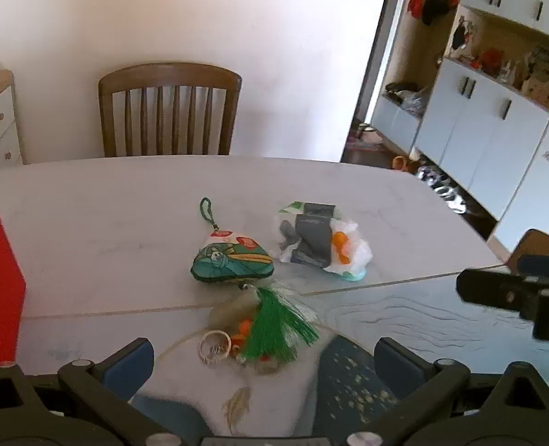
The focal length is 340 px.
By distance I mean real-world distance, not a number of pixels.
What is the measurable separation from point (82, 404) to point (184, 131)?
3.626ft

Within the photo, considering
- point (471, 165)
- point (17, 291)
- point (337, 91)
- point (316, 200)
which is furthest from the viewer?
point (471, 165)

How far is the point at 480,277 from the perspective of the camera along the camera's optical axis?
0.15m

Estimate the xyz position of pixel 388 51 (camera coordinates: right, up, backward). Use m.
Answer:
(0.970, 1.492, -2.571)

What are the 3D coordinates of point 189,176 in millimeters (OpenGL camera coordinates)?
(-120, 68, -475)

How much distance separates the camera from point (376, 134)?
2818 millimetres

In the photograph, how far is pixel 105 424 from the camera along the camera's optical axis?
0.06 metres

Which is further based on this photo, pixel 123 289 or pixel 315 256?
pixel 315 256

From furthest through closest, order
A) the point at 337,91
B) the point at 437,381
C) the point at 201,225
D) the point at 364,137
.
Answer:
the point at 364,137 → the point at 337,91 → the point at 201,225 → the point at 437,381

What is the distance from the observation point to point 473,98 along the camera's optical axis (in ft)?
6.19

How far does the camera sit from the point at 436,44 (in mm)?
2399

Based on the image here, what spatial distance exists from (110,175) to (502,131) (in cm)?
212.4

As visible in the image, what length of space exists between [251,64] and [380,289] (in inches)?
37.88

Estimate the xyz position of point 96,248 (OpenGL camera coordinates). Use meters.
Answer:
(-0.192, -0.024, -0.335)

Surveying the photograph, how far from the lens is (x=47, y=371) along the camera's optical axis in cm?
21.5

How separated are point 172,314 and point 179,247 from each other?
0.09 meters

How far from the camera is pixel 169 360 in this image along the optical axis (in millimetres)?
252

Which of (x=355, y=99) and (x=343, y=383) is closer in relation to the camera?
(x=343, y=383)

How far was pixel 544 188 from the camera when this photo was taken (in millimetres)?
1476

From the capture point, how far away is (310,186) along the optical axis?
51.1 centimetres

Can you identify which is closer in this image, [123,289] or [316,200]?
[123,289]

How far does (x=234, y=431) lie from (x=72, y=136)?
1.12 metres

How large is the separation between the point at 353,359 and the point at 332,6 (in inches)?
45.43
